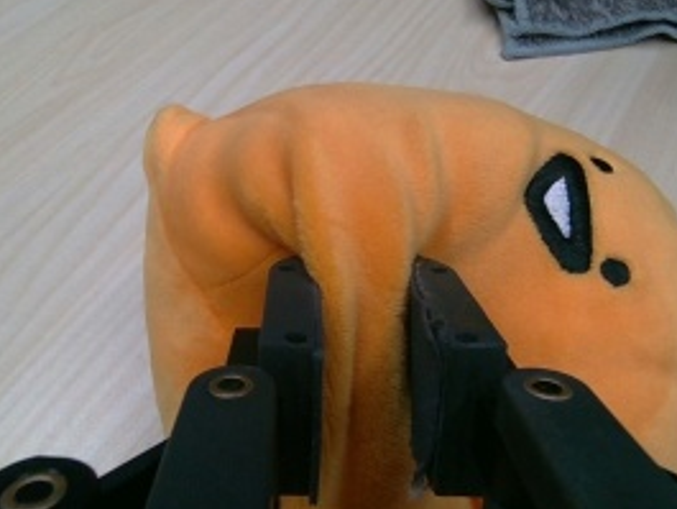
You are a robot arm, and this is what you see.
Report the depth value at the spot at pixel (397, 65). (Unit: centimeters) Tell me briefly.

Looks like 28.4 centimeters.

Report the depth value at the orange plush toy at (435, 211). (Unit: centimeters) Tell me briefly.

Looks like 10.8 centimeters.

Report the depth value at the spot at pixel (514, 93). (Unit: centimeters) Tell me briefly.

Looks like 27.4 centimeters.

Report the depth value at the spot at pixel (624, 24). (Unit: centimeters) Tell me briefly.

Looks like 29.5 centimeters.

